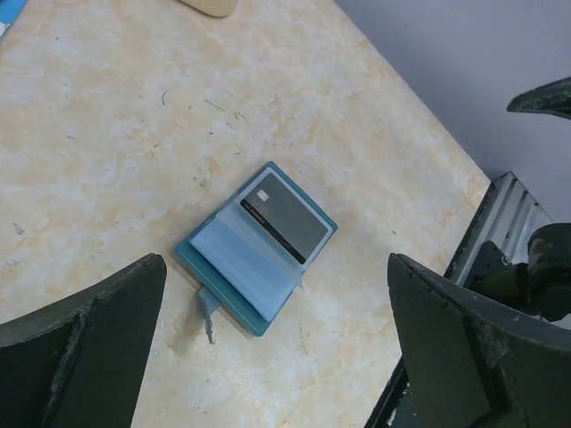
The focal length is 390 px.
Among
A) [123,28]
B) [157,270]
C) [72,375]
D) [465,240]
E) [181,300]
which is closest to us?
[72,375]

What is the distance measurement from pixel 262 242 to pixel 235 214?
0.036 meters

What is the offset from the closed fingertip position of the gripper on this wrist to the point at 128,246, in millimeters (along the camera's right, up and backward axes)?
(-123, -7, -157)

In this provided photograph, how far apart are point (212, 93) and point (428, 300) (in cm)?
37.4

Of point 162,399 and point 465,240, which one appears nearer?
point 162,399

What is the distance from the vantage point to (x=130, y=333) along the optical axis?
11.2 centimetres

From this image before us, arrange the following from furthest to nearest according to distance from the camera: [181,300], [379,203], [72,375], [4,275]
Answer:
[379,203] > [181,300] > [4,275] > [72,375]

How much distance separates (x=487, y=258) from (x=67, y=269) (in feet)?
1.696

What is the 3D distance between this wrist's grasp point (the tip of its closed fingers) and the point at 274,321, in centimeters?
21.1

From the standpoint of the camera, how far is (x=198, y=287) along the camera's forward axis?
32.3cm

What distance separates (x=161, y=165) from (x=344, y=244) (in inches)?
8.33

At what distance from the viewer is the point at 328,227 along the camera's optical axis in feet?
1.334

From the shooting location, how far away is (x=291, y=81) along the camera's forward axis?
1.650 feet

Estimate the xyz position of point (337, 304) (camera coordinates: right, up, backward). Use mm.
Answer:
(52, -91, -389)

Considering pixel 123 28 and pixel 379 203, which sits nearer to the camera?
pixel 123 28

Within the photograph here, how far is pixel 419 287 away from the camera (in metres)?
0.117

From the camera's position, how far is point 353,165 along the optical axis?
49.5 centimetres

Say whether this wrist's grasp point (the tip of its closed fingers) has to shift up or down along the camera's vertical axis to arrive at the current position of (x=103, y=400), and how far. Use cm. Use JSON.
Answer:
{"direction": "down", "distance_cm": 2.8}

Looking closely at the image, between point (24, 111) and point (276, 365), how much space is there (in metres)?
0.298

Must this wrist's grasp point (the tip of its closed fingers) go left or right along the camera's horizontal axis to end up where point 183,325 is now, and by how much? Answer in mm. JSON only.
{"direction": "left", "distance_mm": 77}

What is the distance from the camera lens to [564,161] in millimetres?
654

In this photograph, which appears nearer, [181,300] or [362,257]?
[181,300]

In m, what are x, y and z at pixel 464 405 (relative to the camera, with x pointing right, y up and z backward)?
(0.041, -0.044, -0.089)

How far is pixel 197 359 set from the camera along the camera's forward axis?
29.8 cm

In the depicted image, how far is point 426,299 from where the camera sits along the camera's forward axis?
0.361ft

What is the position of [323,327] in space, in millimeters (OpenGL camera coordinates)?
(36, -109, -370)

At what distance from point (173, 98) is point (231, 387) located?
0.923 feet
